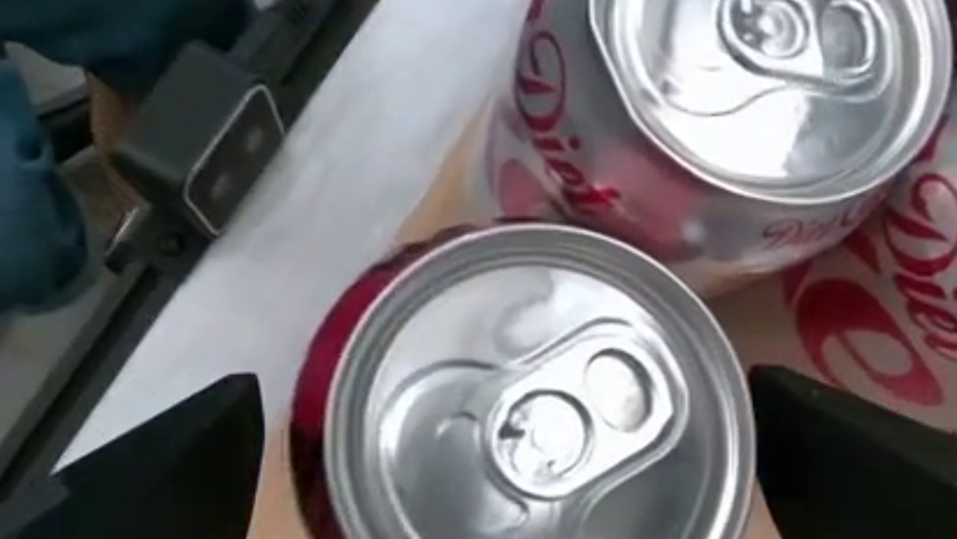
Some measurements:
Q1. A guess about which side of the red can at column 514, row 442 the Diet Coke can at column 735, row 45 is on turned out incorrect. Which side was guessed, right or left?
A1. Left.

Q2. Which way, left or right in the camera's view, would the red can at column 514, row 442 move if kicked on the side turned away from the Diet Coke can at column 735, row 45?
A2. Right.

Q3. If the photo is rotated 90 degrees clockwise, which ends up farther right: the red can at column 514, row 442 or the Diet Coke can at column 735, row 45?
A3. The Diet Coke can.

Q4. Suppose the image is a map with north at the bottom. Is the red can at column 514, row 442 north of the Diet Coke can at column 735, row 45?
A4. Yes.

